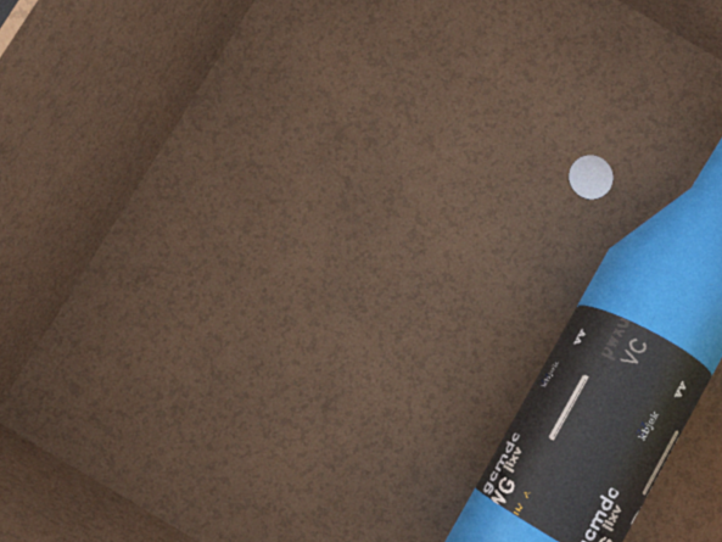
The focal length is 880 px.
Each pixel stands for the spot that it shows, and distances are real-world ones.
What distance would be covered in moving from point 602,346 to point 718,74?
0.20 meters

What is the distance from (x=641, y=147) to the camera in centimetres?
51.3

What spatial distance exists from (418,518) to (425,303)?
0.12 meters

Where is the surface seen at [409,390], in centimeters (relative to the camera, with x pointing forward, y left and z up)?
(49.4, -2.7, -6.7)

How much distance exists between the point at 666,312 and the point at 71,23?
0.976 feet

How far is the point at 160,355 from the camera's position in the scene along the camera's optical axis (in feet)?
1.60

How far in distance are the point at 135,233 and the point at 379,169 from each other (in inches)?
5.61

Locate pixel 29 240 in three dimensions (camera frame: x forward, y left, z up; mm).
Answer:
(391, 147, 14)

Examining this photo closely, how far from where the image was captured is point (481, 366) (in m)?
0.50

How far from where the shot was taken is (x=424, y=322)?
49.8 centimetres

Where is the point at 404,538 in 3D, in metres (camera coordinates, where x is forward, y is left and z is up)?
(0.487, -0.024, -0.148)

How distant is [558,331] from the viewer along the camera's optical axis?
0.50 m

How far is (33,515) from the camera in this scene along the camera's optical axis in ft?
1.24

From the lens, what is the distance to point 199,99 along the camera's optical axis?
0.50 m

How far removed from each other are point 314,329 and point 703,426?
227 mm

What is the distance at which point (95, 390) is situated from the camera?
48.6 centimetres

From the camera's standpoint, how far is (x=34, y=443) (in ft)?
1.58

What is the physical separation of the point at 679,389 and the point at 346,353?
0.18 m
